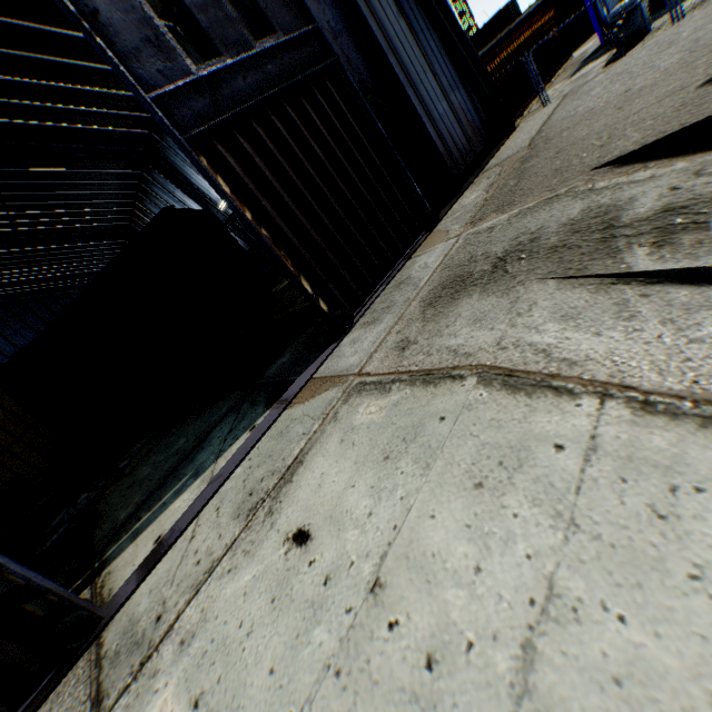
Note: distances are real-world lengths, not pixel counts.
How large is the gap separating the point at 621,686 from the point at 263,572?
2855 millimetres

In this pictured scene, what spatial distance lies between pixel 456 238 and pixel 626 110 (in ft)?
12.7

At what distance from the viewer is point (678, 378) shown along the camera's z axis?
9.32ft

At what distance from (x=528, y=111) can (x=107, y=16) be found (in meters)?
17.4

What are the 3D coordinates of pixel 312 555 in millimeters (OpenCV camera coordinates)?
(-401, 1823, 3250)

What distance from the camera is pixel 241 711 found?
8.32ft

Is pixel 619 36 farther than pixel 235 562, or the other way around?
pixel 619 36

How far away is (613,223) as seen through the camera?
452 cm

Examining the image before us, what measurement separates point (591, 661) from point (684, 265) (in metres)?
3.56

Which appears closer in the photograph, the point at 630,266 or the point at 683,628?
the point at 683,628

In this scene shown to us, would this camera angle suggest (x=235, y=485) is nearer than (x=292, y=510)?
No

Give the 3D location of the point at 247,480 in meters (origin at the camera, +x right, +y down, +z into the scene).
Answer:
(-1.59, 1.82, 5.22)

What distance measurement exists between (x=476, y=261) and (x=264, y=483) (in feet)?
15.6

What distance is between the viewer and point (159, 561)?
5008mm

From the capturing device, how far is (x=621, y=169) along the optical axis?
541 cm

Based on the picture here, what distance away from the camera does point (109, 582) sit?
5.57 metres

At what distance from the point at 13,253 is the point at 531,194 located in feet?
130

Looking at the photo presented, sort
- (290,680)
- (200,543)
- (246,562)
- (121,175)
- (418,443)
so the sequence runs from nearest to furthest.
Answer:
1. (290,680)
2. (418,443)
3. (246,562)
4. (200,543)
5. (121,175)

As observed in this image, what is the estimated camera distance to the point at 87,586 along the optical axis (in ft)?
19.7

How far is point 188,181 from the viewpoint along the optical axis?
74.1 ft

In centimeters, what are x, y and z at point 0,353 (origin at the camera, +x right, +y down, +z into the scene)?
(-3816, -30, 3822)

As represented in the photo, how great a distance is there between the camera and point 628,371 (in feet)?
10.0

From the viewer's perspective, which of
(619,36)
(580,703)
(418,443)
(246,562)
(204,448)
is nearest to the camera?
(580,703)
